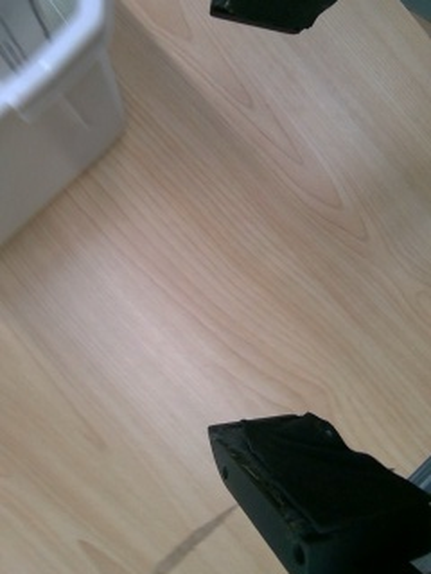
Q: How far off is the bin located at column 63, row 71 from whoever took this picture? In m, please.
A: 0.124 meters
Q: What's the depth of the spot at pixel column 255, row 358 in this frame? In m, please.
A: 0.264 meters
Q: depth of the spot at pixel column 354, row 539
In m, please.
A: 0.057 meters
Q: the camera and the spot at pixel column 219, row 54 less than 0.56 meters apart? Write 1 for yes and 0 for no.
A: 1
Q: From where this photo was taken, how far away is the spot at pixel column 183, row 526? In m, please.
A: 0.268 meters
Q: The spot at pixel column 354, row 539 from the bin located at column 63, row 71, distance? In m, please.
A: 0.145 meters
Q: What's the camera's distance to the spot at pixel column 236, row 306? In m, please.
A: 0.260 meters
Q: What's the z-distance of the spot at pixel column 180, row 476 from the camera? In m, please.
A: 0.266 meters
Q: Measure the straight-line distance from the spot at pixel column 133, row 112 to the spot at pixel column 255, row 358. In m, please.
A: 0.181 meters
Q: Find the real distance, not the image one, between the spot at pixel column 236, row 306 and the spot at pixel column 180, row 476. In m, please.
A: 0.120 meters
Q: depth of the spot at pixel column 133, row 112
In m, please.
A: 0.247 meters
